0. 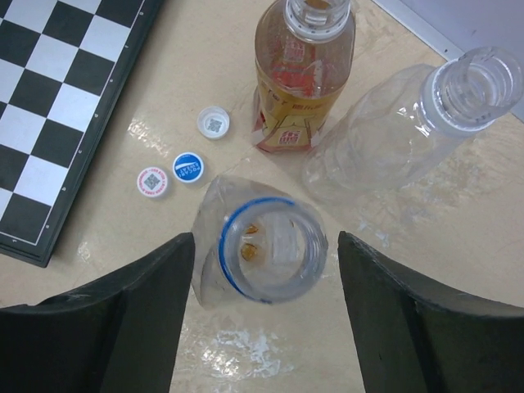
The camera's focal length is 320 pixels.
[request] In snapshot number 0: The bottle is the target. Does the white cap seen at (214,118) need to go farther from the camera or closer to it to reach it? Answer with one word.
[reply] closer
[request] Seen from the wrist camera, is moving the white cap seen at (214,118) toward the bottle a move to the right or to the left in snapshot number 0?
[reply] right
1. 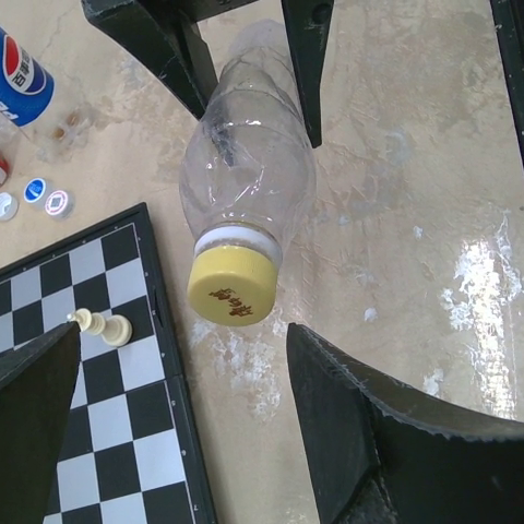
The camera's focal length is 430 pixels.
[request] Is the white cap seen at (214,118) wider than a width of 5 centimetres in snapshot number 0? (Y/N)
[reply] N
